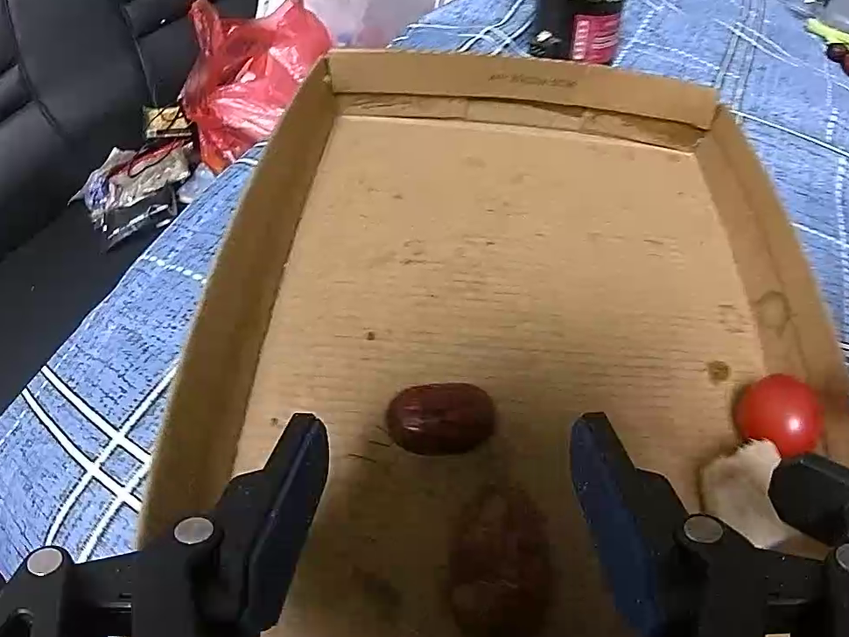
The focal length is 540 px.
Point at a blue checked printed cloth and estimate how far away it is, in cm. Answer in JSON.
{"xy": [59, 471], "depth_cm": 14.5}
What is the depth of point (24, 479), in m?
0.145
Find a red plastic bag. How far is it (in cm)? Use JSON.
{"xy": [248, 73], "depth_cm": 63.0}
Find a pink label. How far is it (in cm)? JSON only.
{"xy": [593, 32], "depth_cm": 29.4}
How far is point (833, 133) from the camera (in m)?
0.275
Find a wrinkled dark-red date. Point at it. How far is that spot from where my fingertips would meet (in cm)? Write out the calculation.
Where the fingertips would meet: pixel (447, 425), depth ≈ 13.1 cm
Wrinkled dark-red date: pixel (432, 416), depth ≈ 14.9 cm
Ahead = object depth − fingertip depth = 14.9 − 13.1 = 1.8 cm
Right of the fingertips ≈ -0.4 cm
Down from the fingertips ≈ 0.2 cm
Total distance = √(ahead² + right² + down²) = √(1.8² + (-0.4)² + 0.2²) = 1.9 cm
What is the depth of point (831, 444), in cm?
14.5
